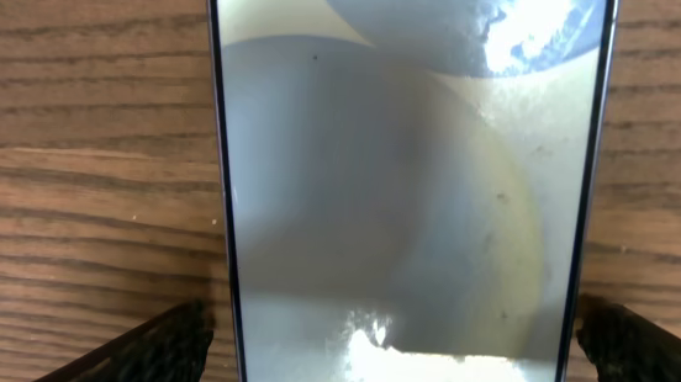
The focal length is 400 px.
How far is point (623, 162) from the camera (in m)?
0.09
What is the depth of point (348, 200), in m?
0.09
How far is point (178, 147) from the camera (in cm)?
8.9
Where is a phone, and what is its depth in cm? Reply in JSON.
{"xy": [412, 75], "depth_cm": 8.4}
